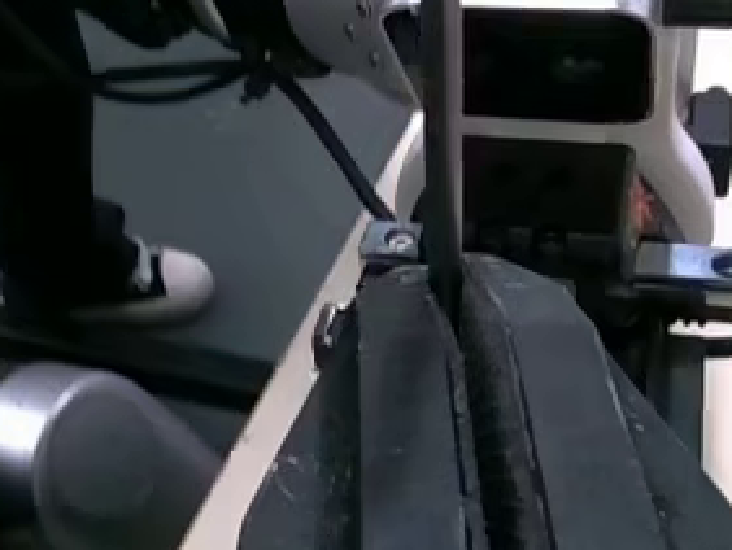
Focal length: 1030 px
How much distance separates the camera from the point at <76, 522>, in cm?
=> 45.8 cm.
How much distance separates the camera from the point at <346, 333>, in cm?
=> 8.1 cm.
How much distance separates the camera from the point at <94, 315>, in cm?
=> 114.2 cm.
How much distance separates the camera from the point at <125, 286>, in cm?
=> 114.7 cm.
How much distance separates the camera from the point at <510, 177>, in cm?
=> 17.6 cm.
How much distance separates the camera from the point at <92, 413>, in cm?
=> 46.6 cm.
